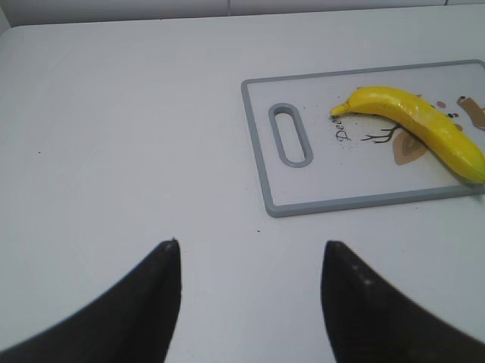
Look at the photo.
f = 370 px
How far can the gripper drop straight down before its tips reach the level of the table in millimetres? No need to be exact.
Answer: 223 mm.
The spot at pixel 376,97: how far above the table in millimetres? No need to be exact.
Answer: 33 mm.
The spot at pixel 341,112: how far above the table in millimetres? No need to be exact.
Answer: 16 mm.
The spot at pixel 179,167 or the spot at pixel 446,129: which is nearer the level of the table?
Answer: The spot at pixel 179,167.
